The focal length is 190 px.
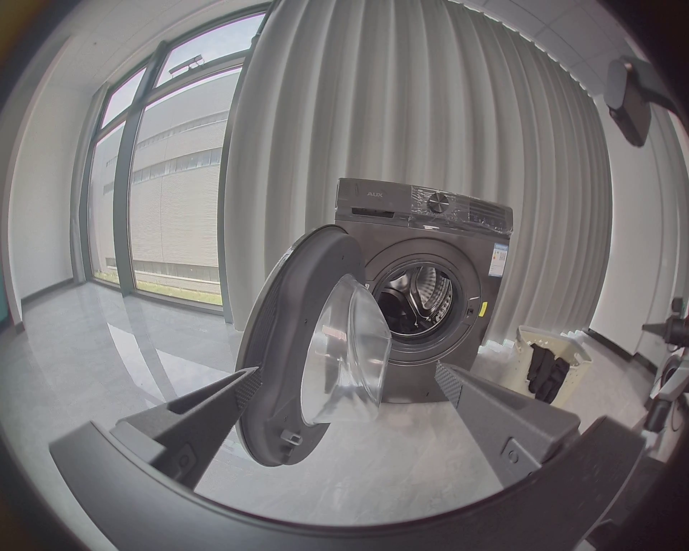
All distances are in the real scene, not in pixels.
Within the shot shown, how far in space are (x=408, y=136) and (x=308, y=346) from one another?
1.13 m

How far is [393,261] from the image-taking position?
54.7 cm

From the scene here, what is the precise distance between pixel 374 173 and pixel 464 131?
56.3 centimetres

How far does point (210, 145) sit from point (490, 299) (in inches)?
73.18

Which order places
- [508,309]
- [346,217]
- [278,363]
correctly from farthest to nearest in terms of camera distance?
[508,309] → [346,217] → [278,363]

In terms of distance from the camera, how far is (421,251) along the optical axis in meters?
0.53

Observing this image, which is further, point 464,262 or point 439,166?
point 439,166

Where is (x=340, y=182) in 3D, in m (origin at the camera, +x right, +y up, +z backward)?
(-0.011, 0.264, -0.495)

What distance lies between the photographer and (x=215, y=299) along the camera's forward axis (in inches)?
51.51

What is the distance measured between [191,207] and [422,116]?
1.66 metres

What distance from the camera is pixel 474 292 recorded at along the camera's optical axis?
0.55 meters

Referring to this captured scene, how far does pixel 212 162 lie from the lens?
1.03 meters

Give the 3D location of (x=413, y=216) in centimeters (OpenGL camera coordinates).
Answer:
(19.4, 16.7, -49.3)

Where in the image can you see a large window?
[165,180]

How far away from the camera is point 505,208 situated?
1.531ft

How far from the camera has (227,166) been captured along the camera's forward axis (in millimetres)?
806

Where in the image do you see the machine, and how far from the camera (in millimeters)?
(431, 286), 854 millimeters

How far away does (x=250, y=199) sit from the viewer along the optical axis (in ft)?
2.86

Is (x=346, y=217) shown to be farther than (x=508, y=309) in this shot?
No
